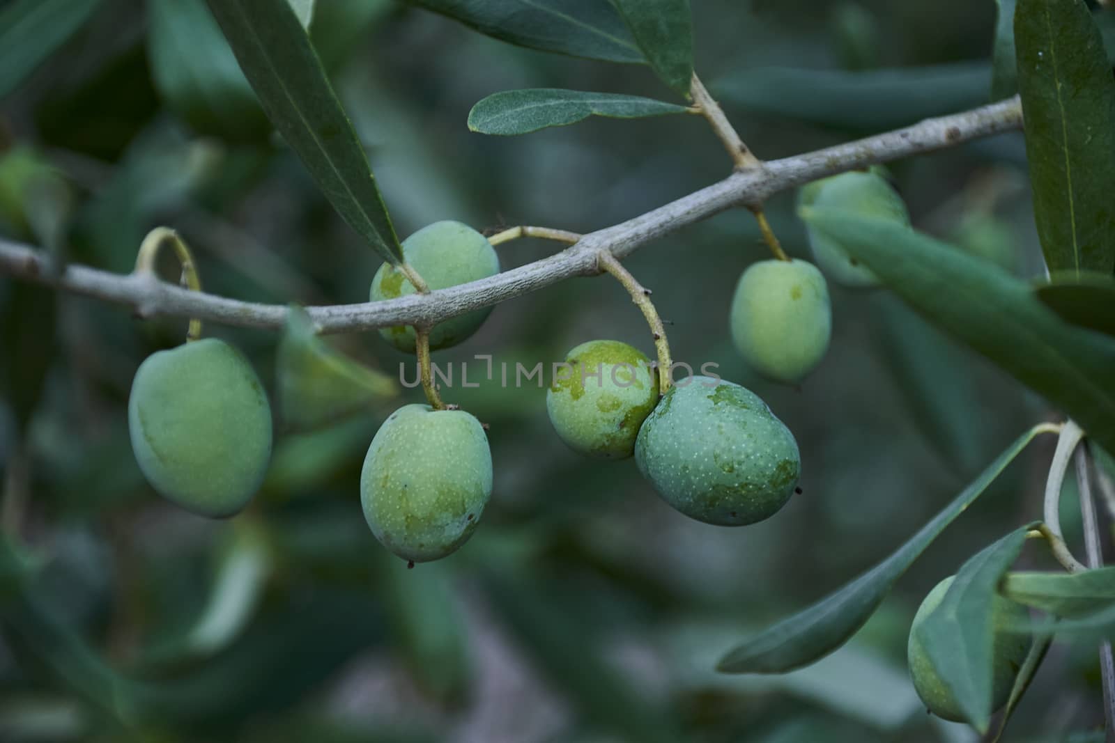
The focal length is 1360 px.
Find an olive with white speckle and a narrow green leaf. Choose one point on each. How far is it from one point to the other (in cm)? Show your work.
Olive with white speckle: pixel (717, 452), depth ≈ 16.6 cm
Narrow green leaf: pixel (853, 596), depth ≈ 17.9 cm
Difference in the image plane ≈ 2.8 cm
Depth difference = 17.9 − 16.6 = 1.3 cm
Distance = √(difference in the image plane² + depth difference²) = √(2.8² + 1.3²) = 3.1 cm
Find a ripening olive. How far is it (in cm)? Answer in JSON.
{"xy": [200, 425], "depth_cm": 17.7}
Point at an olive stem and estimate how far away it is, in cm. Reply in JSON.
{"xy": [1054, 496], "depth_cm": 17.1}
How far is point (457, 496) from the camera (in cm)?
16.6
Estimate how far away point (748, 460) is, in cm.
16.7
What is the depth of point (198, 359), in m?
0.18
